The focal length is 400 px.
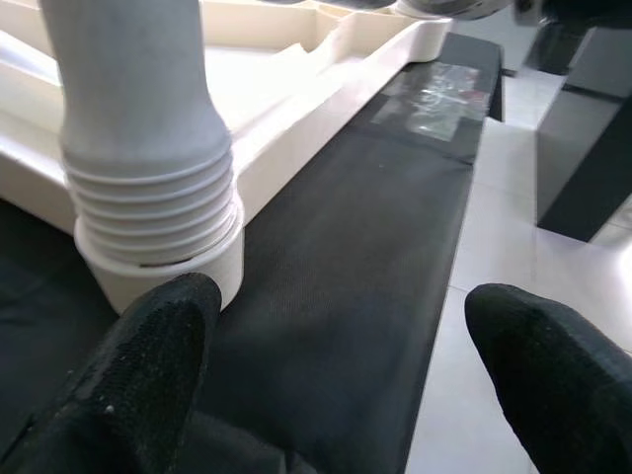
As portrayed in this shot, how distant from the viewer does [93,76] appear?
8.9cm

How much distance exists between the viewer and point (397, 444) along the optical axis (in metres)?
0.132

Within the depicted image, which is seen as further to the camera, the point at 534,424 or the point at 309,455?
the point at 309,455

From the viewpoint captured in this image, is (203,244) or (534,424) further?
(203,244)

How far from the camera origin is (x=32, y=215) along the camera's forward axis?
0.586ft

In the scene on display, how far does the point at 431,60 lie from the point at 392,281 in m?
0.296

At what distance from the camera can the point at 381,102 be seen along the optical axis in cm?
32.0

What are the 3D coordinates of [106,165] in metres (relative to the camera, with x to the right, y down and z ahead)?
(-0.053, -0.018, 0.098)

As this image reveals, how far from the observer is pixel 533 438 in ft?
0.246

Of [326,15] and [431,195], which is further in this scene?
[326,15]

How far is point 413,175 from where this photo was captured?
0.819ft

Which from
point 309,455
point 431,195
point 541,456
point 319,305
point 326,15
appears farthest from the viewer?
point 326,15

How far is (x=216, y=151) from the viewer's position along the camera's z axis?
11.0cm

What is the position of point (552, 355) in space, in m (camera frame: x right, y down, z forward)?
(0.040, 0.020, 0.070)

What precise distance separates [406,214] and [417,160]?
5.9cm

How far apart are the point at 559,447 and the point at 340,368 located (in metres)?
0.088

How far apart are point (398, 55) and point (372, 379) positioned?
287 millimetres

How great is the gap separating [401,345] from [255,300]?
0.061 metres

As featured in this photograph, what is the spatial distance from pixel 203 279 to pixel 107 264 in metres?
0.049

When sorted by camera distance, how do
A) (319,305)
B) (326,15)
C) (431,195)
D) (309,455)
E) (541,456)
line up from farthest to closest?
(326,15)
(431,195)
(319,305)
(309,455)
(541,456)

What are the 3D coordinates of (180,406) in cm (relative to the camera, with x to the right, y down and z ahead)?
(-2.6, 3.1, 7.4)

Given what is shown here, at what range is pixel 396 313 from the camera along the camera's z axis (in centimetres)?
17.1

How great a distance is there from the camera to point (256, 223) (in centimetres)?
19.9
